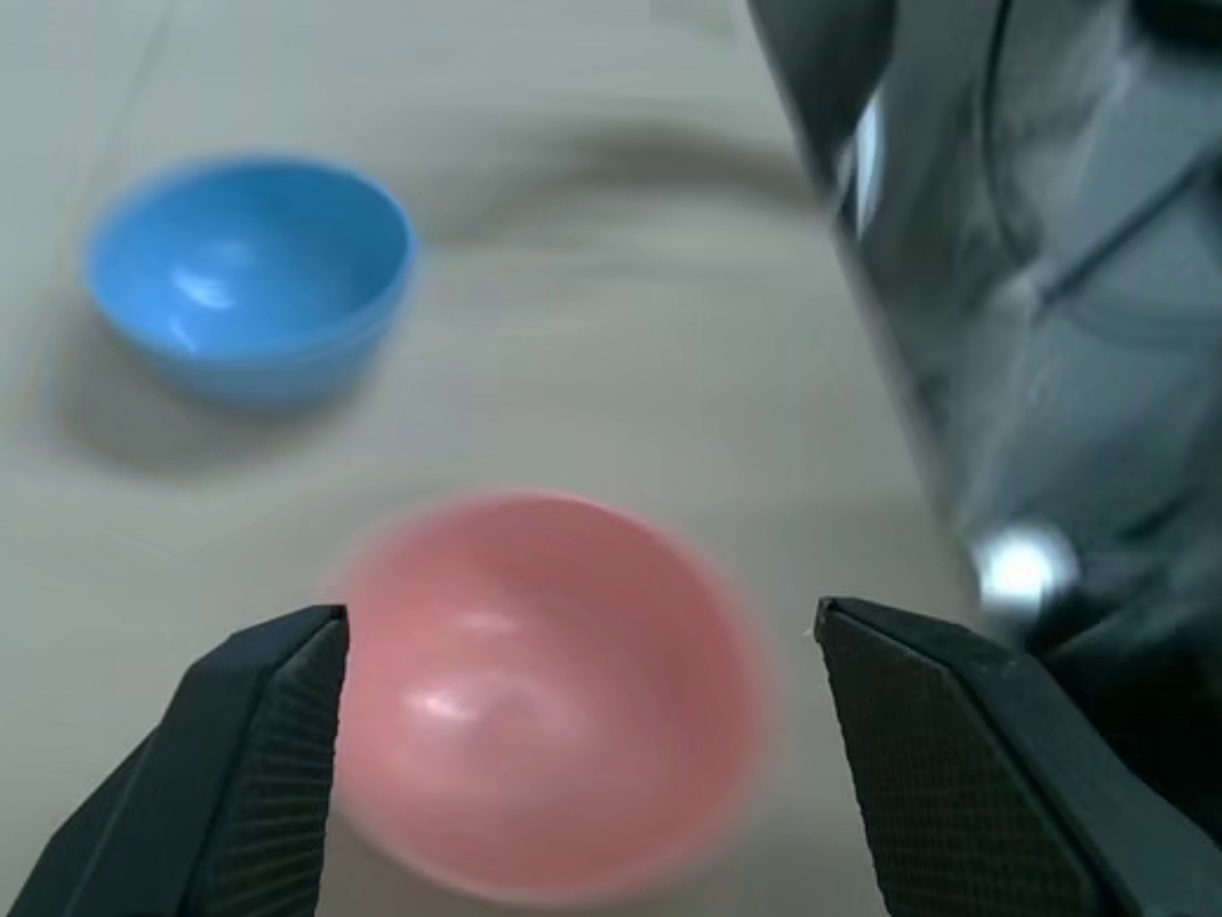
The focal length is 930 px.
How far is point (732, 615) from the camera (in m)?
0.273
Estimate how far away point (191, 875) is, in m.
0.060
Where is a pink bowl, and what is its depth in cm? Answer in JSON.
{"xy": [550, 735], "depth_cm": 30.4}
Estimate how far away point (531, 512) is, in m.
0.306
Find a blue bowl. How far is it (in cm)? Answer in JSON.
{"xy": [256, 273], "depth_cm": 41.1}
